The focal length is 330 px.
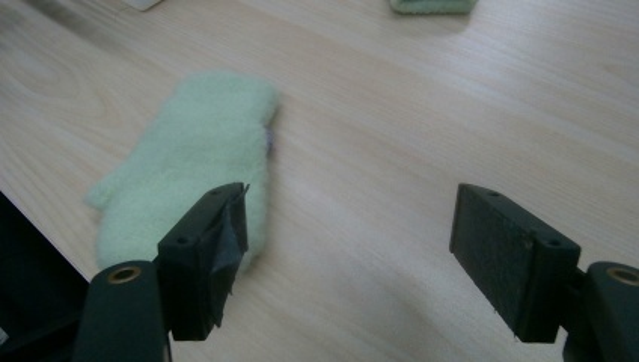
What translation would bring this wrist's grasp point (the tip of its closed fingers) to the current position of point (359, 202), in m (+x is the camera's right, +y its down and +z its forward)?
(0.010, 0.004, 0.041)

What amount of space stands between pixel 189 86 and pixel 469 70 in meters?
0.16

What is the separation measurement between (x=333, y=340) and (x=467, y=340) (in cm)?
5.0

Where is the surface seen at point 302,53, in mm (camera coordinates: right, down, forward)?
(-11, -82, 210)

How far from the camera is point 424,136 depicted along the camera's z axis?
0.17 metres

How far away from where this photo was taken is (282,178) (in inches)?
6.40

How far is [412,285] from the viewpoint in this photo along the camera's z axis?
0.13 metres

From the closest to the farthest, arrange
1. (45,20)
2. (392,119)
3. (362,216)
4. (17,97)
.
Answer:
(362,216) < (392,119) < (17,97) < (45,20)

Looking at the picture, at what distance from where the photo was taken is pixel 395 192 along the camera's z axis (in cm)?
15.4

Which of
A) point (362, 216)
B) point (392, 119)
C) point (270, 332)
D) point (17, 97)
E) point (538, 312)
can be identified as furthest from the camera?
point (17, 97)

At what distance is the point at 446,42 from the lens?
0.672 feet

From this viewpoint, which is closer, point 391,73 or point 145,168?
point 145,168

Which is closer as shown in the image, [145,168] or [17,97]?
[145,168]

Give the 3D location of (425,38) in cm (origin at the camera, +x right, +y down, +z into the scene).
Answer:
(6.8, -9.1, 20.9)

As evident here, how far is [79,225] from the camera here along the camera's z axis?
0.16m

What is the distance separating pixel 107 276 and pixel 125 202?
9.0cm

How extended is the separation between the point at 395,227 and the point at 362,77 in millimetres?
96

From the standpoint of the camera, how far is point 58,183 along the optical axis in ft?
0.56

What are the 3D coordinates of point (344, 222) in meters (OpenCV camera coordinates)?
(0.012, 0.019, 0.148)

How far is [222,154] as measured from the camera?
15.1 cm

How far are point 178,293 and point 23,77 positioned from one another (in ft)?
0.79

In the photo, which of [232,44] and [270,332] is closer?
[270,332]

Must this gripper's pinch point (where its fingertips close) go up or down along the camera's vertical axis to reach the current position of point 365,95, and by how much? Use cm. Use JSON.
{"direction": "up", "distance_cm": 5.5}

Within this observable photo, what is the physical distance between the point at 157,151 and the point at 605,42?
26.0 centimetres

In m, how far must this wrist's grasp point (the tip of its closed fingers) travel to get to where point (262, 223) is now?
0.04

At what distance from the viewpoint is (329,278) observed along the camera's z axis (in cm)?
13.6

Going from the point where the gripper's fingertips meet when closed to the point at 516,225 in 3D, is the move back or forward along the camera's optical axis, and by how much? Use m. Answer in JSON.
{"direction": "back", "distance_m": 0.040}
